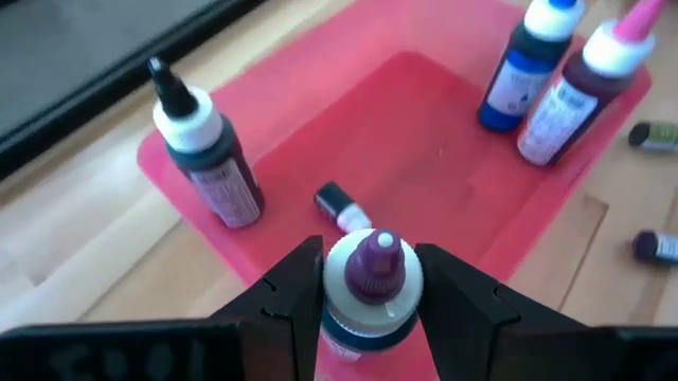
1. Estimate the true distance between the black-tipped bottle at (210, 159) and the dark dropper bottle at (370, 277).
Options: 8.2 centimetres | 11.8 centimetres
11.8 centimetres
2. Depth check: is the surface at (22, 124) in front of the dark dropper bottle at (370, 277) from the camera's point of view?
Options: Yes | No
No
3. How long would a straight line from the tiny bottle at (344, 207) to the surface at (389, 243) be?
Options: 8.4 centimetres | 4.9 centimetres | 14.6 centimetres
14.6 centimetres
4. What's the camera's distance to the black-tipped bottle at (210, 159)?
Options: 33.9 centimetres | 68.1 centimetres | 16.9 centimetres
16.9 centimetres
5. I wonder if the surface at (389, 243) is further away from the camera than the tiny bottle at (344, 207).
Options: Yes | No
No
